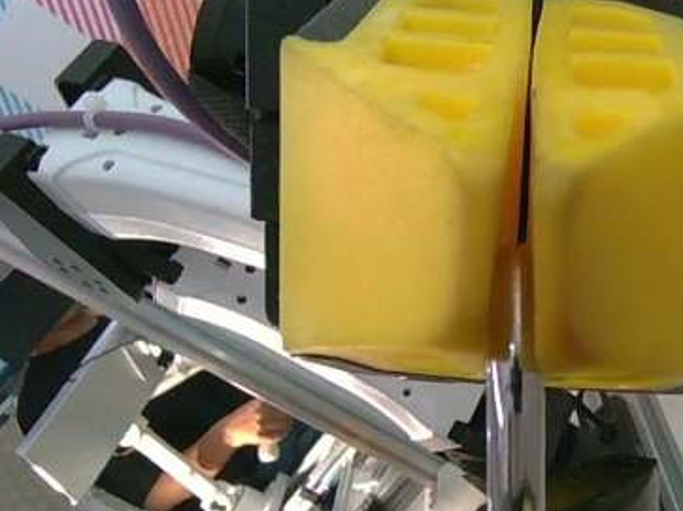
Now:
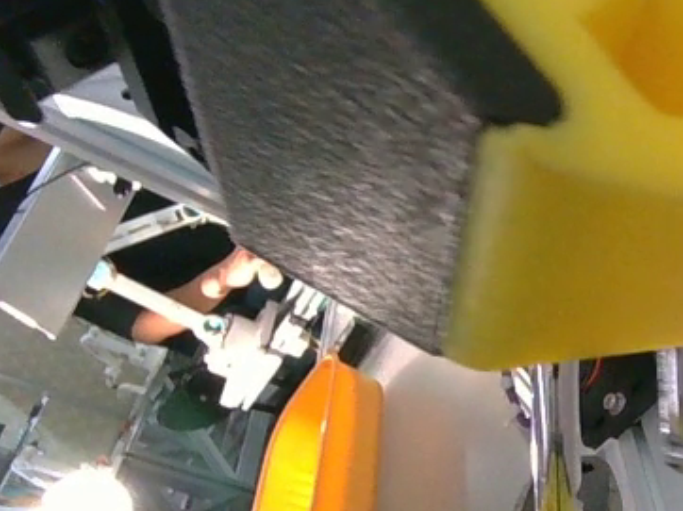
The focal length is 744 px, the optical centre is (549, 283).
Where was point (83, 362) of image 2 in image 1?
out of view
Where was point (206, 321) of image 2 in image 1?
[216, 491]
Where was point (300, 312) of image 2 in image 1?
[312, 485]
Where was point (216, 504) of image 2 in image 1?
out of view
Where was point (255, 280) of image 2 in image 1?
[269, 451]
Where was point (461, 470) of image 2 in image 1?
out of view
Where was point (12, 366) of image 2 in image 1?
out of view
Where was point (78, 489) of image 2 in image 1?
out of view
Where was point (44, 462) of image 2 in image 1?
out of view
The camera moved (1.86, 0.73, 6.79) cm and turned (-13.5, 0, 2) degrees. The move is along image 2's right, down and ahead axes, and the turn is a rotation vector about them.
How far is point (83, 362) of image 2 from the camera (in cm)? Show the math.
Match in image 1: out of view, so can't triangulate
Estimated depth ≈ 349.7 cm
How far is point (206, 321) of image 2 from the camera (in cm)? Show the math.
Match in image 1: (216, 491)
Lens distortion: small
With the camera's turn undone = (216, 491) rotated by (13.5, 0, -2) degrees = (233, 321)
Shift in x = 233 − 206 = 27 px
Pixels from centre = 233 − 549 = -316 px
Depth = (focal length × move right − pixels from centre × move ahead) ÷ shift = (744 × 1.86 − (-316) × 6.79) ÷ 27 = (1383.84 − (-2145.64)) ÷ 27 = 3529.48 ÷ 27 = 130.7 cm
